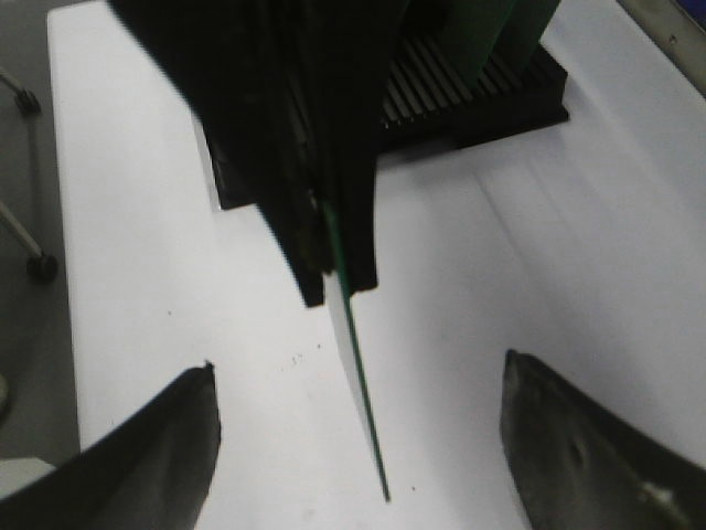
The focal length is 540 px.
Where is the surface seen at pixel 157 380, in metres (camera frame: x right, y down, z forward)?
(-0.112, 0.075, 0.319)

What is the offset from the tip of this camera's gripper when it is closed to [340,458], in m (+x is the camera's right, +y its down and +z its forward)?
(-0.008, 0.080, 0.181)

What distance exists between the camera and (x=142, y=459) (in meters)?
0.080

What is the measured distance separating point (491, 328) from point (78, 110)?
35.0cm

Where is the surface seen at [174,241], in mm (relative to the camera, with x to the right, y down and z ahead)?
(-118, -7, 367)

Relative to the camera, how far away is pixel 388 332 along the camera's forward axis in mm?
334

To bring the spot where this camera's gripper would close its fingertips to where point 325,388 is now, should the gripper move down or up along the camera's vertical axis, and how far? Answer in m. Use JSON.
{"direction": "down", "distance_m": 0.047}

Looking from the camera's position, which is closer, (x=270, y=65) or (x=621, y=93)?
(x=270, y=65)

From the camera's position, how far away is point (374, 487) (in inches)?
11.42

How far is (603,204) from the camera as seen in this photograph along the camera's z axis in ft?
1.252

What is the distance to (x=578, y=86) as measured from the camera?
43.9 cm

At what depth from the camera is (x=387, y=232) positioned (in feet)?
1.217

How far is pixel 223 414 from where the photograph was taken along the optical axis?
30.9cm

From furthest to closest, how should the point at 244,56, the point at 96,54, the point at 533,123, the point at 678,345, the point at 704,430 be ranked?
1. the point at 96,54
2. the point at 533,123
3. the point at 678,345
4. the point at 704,430
5. the point at 244,56

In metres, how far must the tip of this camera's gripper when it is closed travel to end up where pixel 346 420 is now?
0.201

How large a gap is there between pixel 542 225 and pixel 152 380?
0.269m

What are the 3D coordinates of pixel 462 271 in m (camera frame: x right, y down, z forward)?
(0.074, 0.012, 0.356)

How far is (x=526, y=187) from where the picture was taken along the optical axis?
0.390m

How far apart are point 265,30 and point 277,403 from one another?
0.255 metres

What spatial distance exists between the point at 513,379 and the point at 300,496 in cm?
21.7

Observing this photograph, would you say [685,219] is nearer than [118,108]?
Yes

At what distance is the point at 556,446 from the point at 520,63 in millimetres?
358

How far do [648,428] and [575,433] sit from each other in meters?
0.268

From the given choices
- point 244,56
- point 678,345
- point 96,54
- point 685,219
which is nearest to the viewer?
point 244,56

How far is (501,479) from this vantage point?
29.2cm

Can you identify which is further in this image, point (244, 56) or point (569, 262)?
point (569, 262)

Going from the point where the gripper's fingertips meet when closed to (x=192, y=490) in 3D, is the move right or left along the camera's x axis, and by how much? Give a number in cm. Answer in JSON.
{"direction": "left", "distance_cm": 3.1}
